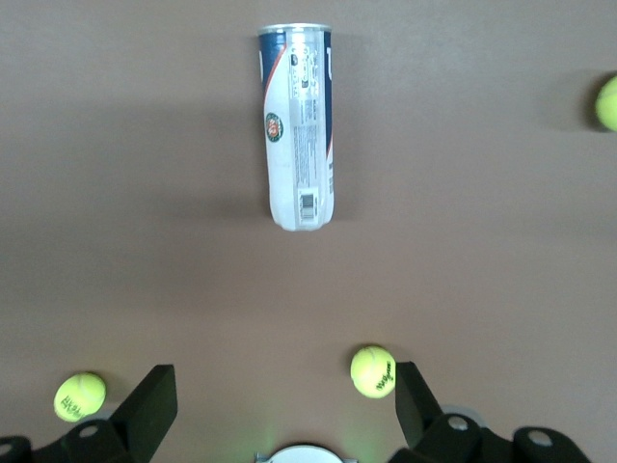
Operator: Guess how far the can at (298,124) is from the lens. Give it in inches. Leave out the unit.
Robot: 14.8
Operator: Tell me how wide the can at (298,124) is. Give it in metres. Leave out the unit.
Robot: 0.071
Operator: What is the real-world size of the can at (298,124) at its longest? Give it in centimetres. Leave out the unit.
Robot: 20.8
